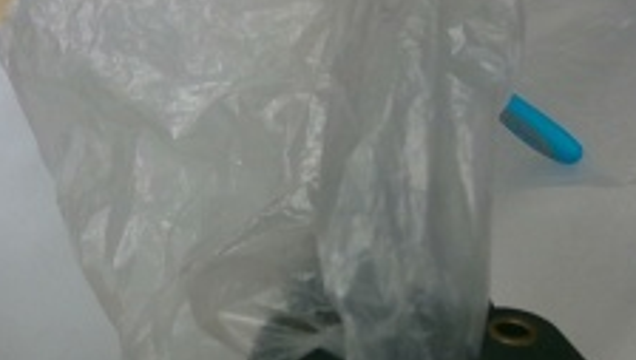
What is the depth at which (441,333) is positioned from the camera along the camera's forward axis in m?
0.074

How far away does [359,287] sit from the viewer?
77 millimetres

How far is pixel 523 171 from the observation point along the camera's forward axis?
10.07 inches

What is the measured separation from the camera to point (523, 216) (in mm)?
242

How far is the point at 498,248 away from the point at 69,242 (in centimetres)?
17.8

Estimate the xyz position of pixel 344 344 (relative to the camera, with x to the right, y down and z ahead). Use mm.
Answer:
(3, 20, 74)

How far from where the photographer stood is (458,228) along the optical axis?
79 mm

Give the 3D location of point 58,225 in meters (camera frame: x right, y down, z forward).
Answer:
(-0.114, 0.020, 0.270)

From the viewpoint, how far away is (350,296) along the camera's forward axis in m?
0.077

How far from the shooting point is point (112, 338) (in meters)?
0.231

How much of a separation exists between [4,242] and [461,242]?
245 millimetres

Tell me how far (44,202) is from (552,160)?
225 mm

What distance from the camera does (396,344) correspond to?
0.074m

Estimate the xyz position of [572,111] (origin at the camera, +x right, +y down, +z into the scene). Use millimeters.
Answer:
(111, -30, 269)

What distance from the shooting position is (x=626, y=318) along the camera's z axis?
0.687 ft
